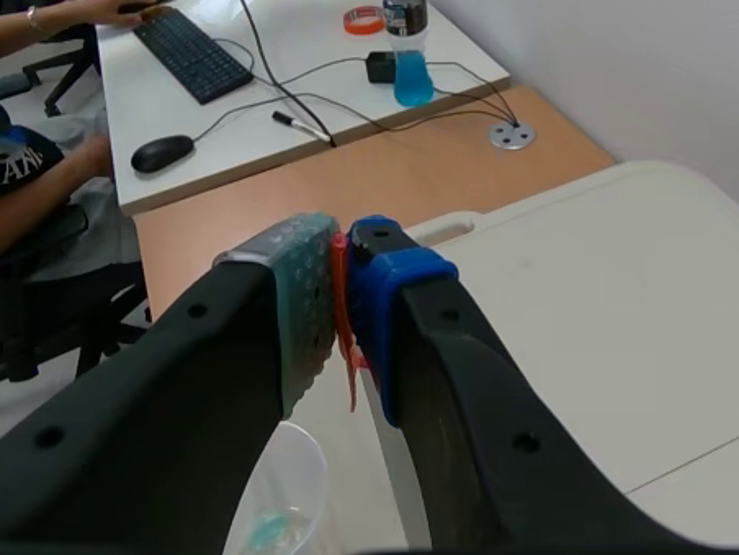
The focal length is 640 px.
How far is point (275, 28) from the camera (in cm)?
135.7
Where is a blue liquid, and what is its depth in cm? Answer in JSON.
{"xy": [416, 89], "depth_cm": 109.7}
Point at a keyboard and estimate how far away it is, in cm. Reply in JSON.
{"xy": [208, 72], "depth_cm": 122.9}
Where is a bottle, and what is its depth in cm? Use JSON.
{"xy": [404, 4], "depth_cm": 97.6}
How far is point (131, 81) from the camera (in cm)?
126.7
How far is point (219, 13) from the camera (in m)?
1.435
